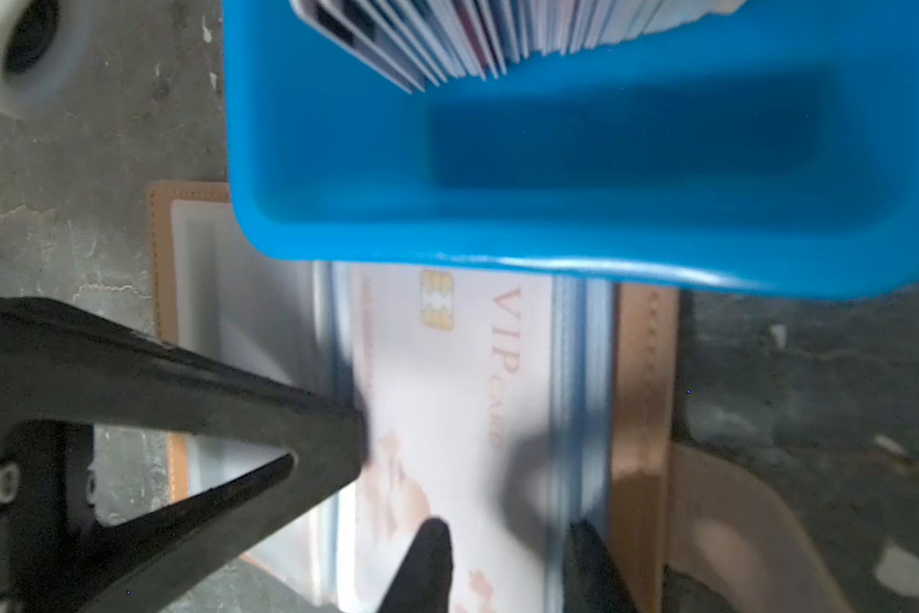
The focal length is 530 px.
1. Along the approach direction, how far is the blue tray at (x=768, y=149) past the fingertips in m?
Looks like 0.019m.
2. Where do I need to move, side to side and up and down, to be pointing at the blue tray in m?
I'd say 0.040m to the right and 0.063m up.
